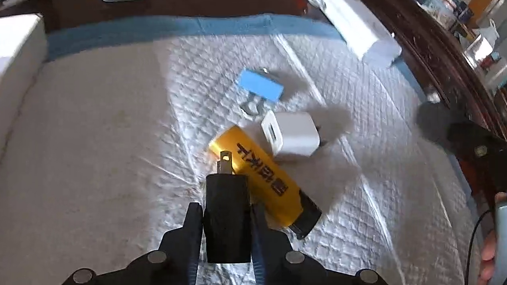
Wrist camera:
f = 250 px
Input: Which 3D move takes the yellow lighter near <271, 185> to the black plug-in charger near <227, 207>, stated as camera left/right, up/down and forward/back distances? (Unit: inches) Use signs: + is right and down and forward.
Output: -1.0, +0.2, -1.1
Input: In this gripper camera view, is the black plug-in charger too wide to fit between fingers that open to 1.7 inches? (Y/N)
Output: N
